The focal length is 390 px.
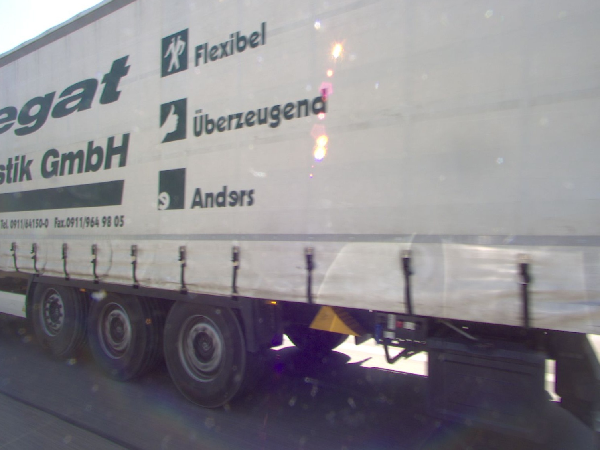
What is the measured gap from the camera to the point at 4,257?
5.41 metres

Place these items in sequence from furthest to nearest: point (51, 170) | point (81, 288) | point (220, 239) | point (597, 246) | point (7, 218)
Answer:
point (7, 218), point (51, 170), point (81, 288), point (220, 239), point (597, 246)

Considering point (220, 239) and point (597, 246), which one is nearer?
point (597, 246)

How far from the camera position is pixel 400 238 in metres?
2.43

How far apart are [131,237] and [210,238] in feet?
3.66

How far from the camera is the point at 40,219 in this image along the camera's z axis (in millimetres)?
4925

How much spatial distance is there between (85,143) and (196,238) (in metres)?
2.09

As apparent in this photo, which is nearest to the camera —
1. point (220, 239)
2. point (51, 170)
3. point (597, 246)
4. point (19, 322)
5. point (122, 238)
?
point (597, 246)

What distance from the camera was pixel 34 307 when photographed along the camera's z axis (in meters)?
5.12

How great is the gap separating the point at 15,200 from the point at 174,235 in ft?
10.5

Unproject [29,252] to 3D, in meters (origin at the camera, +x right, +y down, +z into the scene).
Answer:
(-3.50, 0.34, 5.02)

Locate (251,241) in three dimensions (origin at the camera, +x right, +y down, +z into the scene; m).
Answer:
(-0.40, 0.14, 3.19)

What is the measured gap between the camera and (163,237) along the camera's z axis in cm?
367

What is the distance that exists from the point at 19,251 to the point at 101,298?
1731 mm

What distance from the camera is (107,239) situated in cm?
430

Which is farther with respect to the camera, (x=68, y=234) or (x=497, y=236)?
(x=68, y=234)

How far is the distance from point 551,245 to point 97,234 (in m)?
4.21

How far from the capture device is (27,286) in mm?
7597

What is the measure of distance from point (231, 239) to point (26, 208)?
11.9 ft

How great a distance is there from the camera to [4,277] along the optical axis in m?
6.68

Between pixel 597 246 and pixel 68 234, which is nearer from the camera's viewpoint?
pixel 597 246

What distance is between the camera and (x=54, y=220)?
4727mm

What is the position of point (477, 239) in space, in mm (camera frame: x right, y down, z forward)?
(994, 81, 2208)
